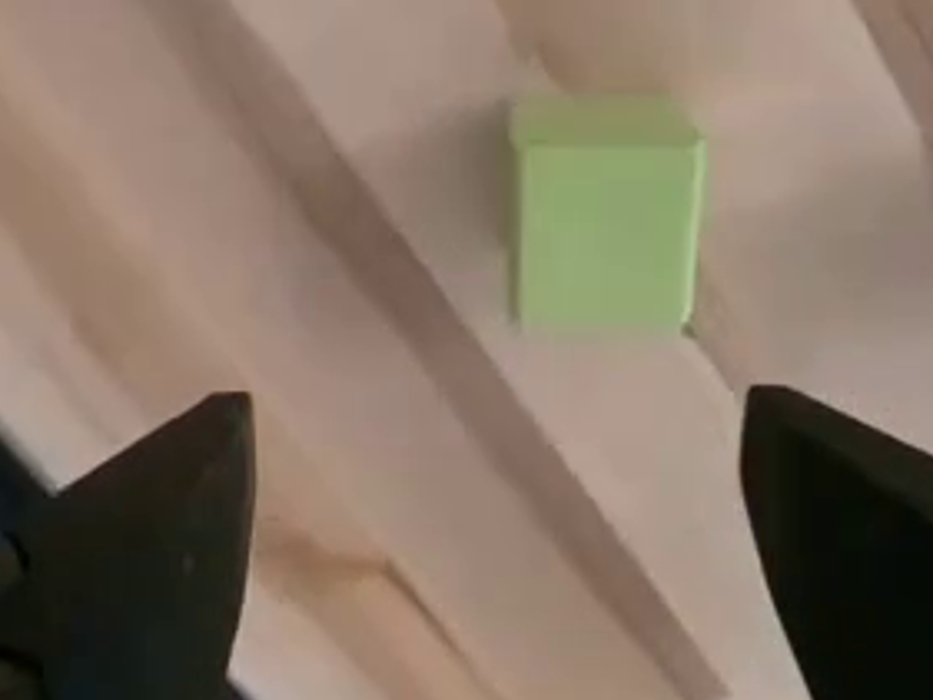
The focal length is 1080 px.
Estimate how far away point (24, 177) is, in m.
0.20
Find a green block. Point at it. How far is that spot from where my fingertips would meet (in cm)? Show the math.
Where the fingertips would meet: at (514, 432), depth: about 10.9 cm
Green block: at (605, 147), depth: about 16.1 cm
Ahead = object depth - fingertip depth = 16.1 - 10.9 = 5.2 cm
Right of the fingertips: about 1.9 cm
Down from the fingertips: about -3.4 cm
Total distance = sqrt(ahead^2 + right^2 + down^2) = sqrt(5.2^2 + 1.9^2 + (-3.4)^2) = 6.5 cm
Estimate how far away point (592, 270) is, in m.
0.17
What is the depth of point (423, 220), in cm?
19.9
